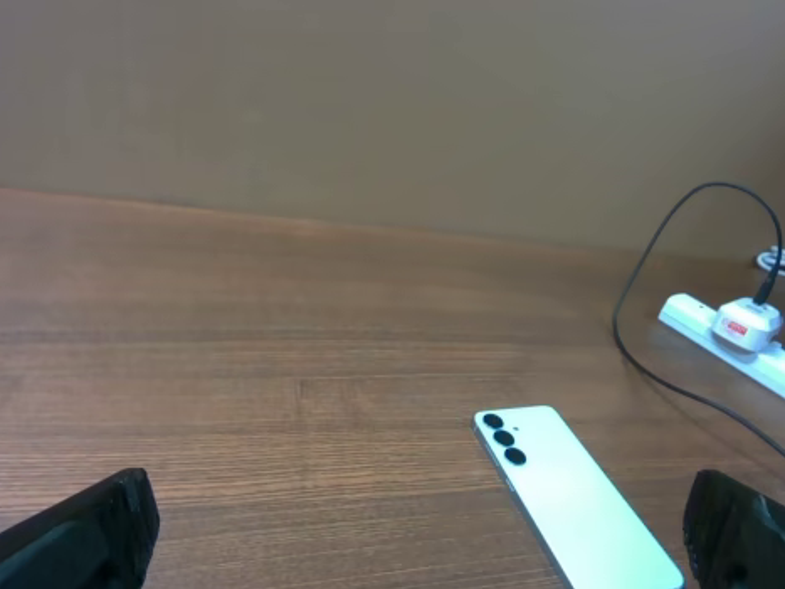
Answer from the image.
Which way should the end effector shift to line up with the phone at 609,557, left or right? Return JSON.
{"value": "right"}
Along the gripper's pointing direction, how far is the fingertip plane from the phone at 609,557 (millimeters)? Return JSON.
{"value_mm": 137}
